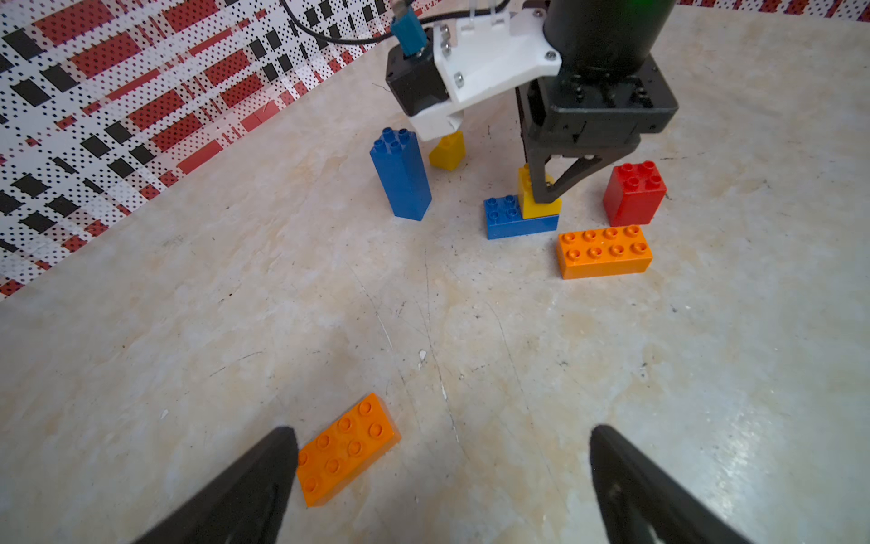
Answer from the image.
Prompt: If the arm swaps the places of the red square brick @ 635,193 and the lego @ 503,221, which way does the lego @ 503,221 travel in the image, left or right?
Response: Right.

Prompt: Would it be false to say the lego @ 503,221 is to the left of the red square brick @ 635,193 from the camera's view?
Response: No.

